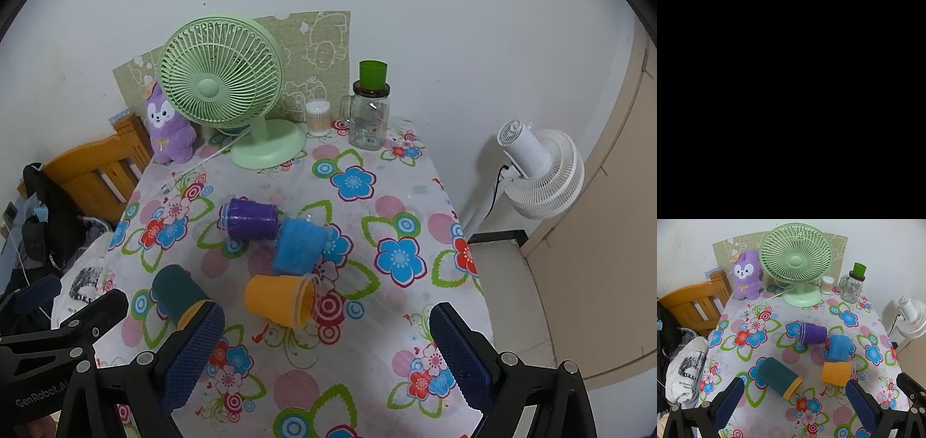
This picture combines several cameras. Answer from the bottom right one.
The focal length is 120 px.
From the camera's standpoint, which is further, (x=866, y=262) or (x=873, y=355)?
(x=866, y=262)

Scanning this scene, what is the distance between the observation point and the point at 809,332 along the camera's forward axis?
346mm

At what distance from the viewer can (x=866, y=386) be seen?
0.29 meters

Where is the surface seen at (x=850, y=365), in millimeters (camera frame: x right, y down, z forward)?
(144, 88, 272)

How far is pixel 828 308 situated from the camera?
502mm

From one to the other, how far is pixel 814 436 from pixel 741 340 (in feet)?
1.22

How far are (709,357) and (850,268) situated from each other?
0.74 meters

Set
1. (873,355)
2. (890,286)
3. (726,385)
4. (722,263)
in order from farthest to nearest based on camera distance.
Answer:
1. (890,286)
2. (722,263)
3. (873,355)
4. (726,385)

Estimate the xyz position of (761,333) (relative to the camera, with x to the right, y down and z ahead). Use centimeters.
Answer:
(-10.5, 1.5, 42.2)

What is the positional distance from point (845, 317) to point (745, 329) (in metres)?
0.39

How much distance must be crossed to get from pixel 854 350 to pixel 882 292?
0.55m

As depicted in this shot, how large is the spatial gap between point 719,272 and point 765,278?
0.761 ft

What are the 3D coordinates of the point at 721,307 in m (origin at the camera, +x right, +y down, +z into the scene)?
(-0.429, -0.138, 0.667)

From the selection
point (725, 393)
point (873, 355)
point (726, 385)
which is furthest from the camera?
point (873, 355)

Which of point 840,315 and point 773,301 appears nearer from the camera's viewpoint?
point 840,315

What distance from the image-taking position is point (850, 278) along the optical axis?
17.89 inches

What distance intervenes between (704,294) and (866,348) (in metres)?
0.80

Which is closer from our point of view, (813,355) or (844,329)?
(813,355)

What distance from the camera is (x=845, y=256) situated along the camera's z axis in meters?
0.48

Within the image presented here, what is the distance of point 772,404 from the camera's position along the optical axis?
27.4cm

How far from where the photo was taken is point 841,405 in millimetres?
267

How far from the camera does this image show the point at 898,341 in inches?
43.43

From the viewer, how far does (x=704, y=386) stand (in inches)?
11.55
